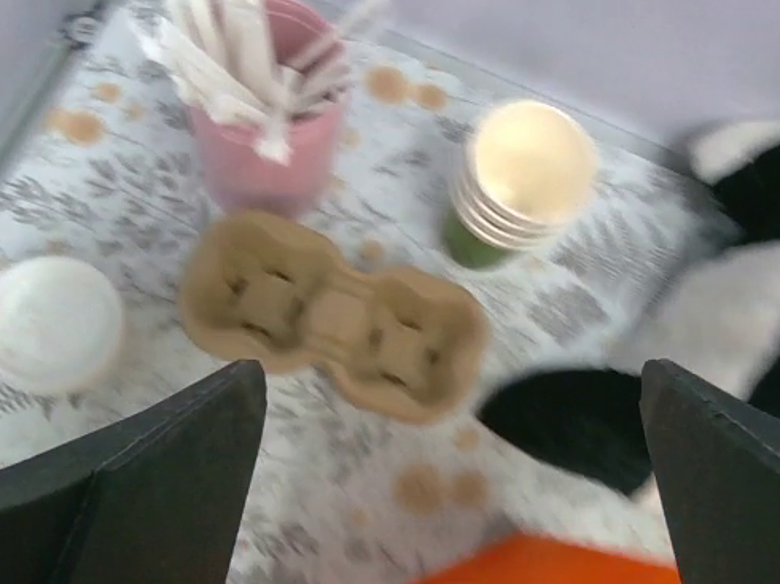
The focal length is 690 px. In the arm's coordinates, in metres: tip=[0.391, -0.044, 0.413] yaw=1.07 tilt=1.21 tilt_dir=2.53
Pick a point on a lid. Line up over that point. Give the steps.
Lid: pixel (48, 328)
Spot straight below the gripper: (318, 465)
Error right in the picture ≈ -0.188 m
Error up in the picture ≈ 0.084 m
Picture right, in the arm's axes = (cos(yaw), sin(yaw)) = (cos(1.07), sin(1.07)) = (0.480, 0.877)
Picture up, in the arm's axes = (-sin(yaw), cos(yaw)) = (-0.877, 0.480)
Move = error right × picture right + error up × picture up = -0.188 × (0.480, 0.877) + 0.084 × (-0.877, 0.480) = (-0.164, -0.125) m
New position = tip + move = (0.391, -0.044) + (-0.164, -0.125) = (0.227, -0.169) m
Distance to move = √((-0.164)² + (-0.125)²) = 0.206 m
Lined up already (within 0.02 m)? 0.206 ≥ 0.02, so no
